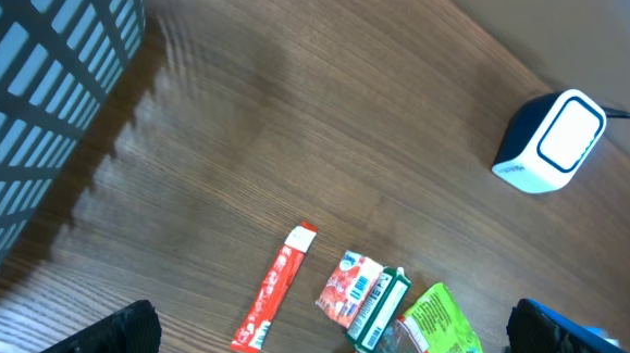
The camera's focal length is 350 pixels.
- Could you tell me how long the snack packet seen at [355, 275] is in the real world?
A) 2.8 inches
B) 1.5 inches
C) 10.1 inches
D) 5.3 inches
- A
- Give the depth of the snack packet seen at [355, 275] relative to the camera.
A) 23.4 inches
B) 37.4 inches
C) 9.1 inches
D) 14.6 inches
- D
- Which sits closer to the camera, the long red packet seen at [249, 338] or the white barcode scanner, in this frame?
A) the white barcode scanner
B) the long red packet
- B
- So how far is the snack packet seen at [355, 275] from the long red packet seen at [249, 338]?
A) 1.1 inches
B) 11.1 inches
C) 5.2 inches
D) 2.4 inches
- C
